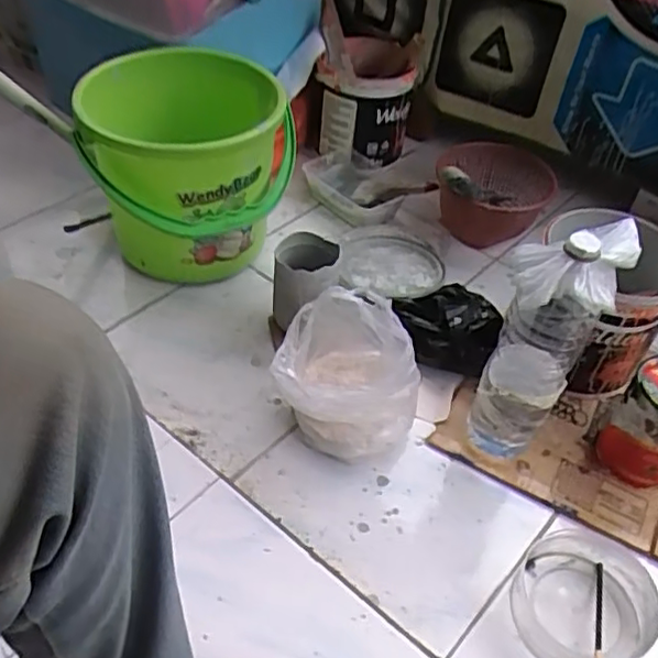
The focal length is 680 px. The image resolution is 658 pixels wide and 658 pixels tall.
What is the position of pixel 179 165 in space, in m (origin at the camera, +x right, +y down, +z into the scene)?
(-0.198, -0.217, 0.903)

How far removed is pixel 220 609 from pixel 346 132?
1024mm

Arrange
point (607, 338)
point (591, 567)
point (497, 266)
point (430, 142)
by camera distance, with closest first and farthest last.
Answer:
1. point (591, 567)
2. point (607, 338)
3. point (497, 266)
4. point (430, 142)

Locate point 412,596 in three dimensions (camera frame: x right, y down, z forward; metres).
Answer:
(0.088, 0.285, 0.724)

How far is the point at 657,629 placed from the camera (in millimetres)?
694

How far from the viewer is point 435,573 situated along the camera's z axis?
2.434 ft

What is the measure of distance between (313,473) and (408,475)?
0.12 m

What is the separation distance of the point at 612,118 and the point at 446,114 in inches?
13.76

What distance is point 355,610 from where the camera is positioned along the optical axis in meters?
0.67

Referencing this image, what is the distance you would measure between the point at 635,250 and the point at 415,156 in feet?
3.37

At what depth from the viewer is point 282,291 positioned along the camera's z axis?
97.0cm

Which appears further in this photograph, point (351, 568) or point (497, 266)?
point (497, 266)

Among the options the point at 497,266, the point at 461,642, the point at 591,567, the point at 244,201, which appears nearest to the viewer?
the point at 461,642

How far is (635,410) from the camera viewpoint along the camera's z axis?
2.580 feet

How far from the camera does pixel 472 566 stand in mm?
750

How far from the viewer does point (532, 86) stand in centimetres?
136.2

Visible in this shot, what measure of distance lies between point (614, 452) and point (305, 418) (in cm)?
37.8

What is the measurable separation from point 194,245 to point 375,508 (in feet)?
1.51

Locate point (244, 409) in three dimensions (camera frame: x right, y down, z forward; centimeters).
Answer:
(-11.0, 10.6, 89.4)

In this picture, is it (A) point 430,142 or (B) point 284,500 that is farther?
(A) point 430,142

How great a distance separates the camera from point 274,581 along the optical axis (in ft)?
2.27

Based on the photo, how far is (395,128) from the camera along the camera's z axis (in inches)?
58.94

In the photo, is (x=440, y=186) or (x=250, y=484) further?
(x=440, y=186)
